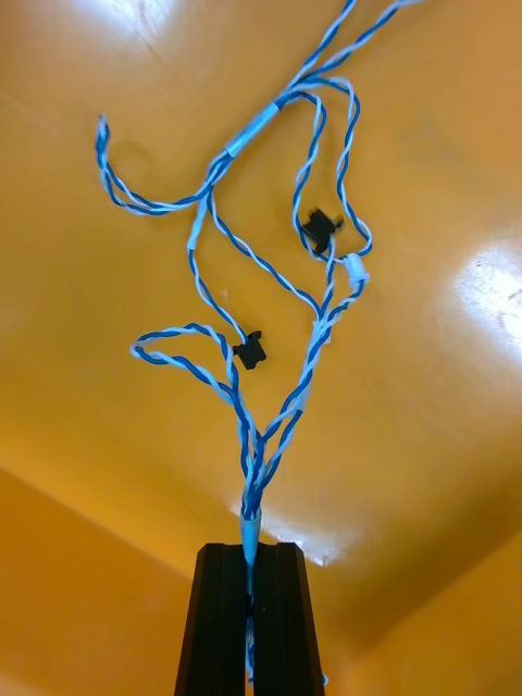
[INFO] the surface at (33, 260) camera depth: 15.3 centimeters.
[INFO] range to the surface at (394, 616): 20.6 centimeters.
[INFO] the surface at (249, 61) camera distance: 12.9 centimeters.
[INFO] the surface at (367, 175) distance from viewpoint: 13.8 centimeters.
[INFO] the surface at (89, 313) depth value: 15.9 centimeters.
[INFO] measured depth of the surface at (436, 302): 15.2 centimeters.
[INFO] the surface at (436, 302) to the surface at (394, 616) dist: 15.6 centimeters.
[INFO] the surface at (507, 277) observed depth: 14.8 centimeters.
